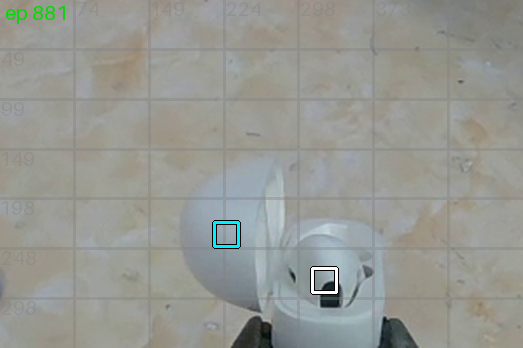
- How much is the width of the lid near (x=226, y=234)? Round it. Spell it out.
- two centimetres
